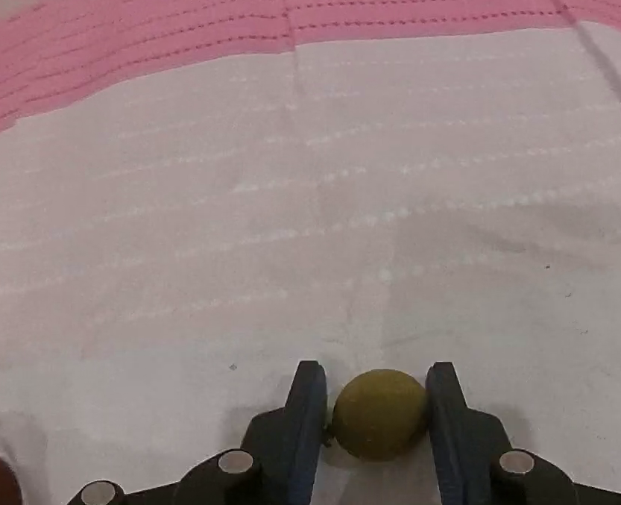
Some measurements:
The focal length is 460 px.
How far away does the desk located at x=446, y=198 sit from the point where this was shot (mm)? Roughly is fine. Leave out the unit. 150
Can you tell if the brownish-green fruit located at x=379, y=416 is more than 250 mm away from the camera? Nope
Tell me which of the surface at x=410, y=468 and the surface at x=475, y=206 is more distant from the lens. surface at x=475, y=206
